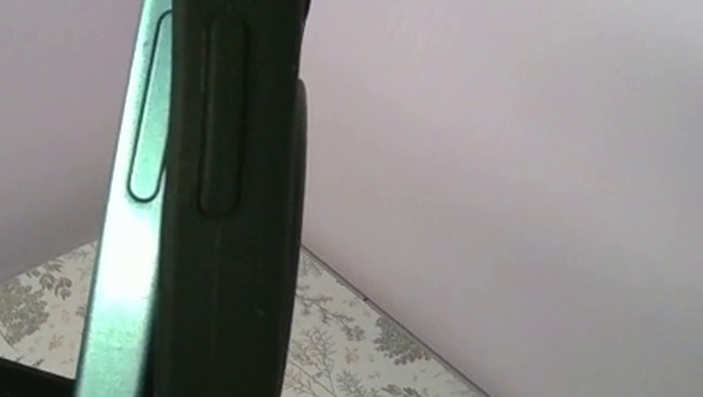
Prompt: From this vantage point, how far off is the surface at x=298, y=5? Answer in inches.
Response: about 2.5 in

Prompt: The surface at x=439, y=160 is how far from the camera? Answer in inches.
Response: about 20.1 in

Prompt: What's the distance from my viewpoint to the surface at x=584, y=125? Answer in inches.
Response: about 16.1 in

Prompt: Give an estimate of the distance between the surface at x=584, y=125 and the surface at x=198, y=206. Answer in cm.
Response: about 37.7 cm

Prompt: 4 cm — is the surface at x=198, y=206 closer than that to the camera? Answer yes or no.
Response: no

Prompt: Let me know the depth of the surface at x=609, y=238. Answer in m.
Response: about 0.427 m

